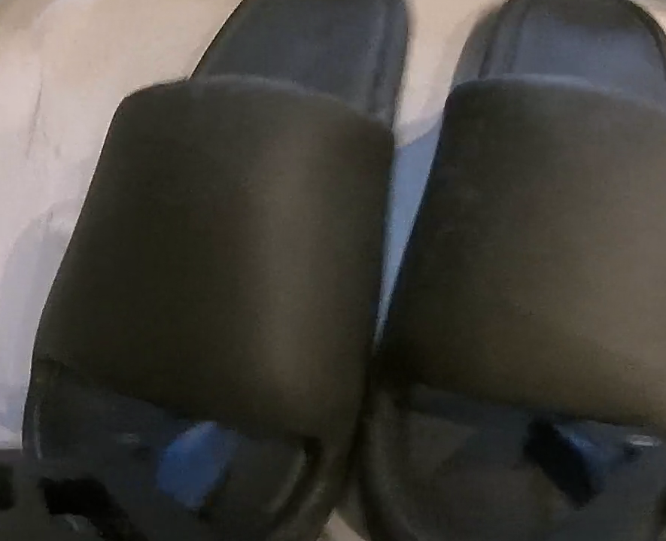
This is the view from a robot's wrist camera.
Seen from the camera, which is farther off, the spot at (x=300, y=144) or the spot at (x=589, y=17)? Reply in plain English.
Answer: The spot at (x=589, y=17) is the more distant one.
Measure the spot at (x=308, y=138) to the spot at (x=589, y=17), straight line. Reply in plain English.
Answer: Around 15.9 centimetres.
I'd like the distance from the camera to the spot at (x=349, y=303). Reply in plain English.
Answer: Estimated at 14.3 centimetres.
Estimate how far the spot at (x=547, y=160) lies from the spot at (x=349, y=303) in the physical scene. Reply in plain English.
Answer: Best guess: 6.3 centimetres.
